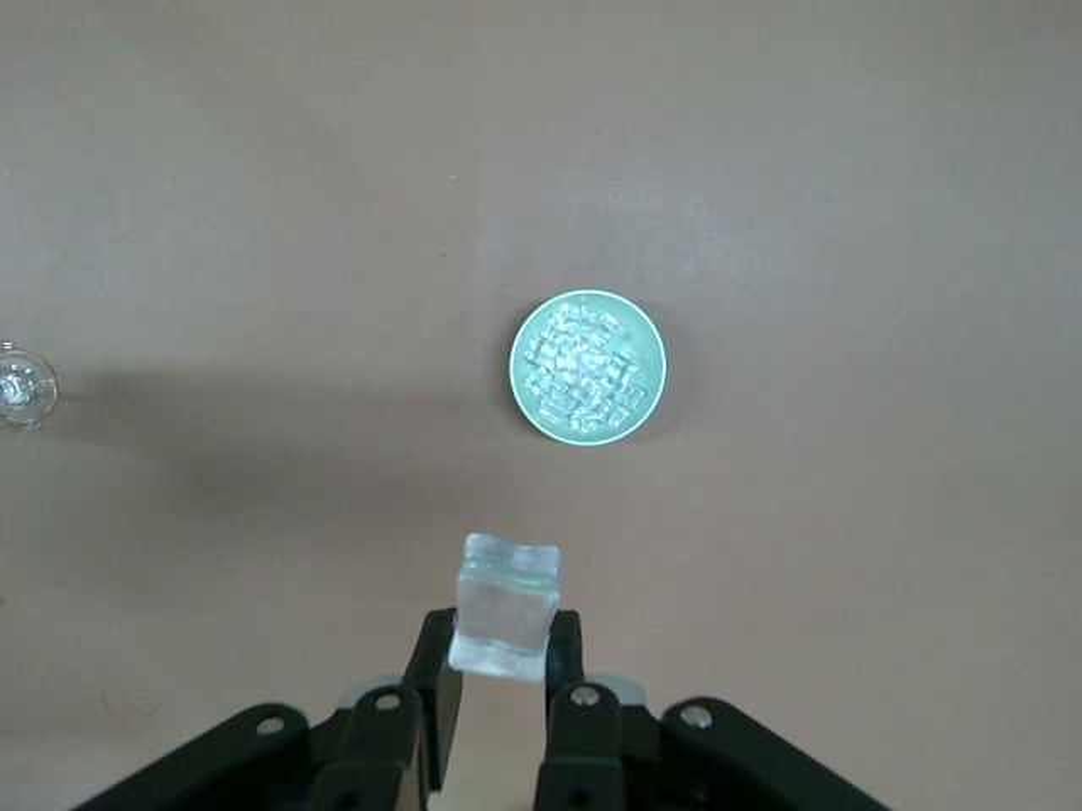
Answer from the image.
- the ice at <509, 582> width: 0.9 inches.
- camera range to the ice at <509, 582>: 6.2 inches.
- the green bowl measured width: 5.4 inches.
